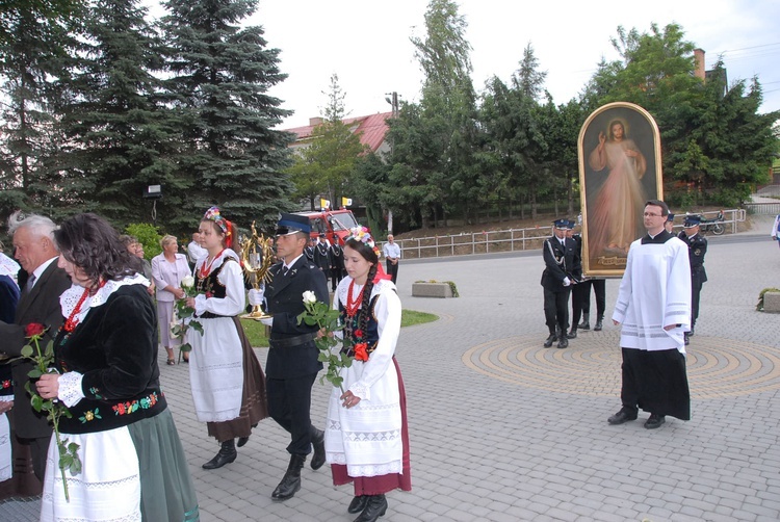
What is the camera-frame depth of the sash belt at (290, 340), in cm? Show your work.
Opposite edges: (269, 344), (315, 338)
Actual size parallel to the image plane ≈ 35.5 cm
Apparent size = √((315 - 269)² + (344 - 338)²) = 46 px
Focal length ≈ 580 px
Depth = focal length × actual size / apparent size = 580 × 35.5 / 46 = 447.6 cm
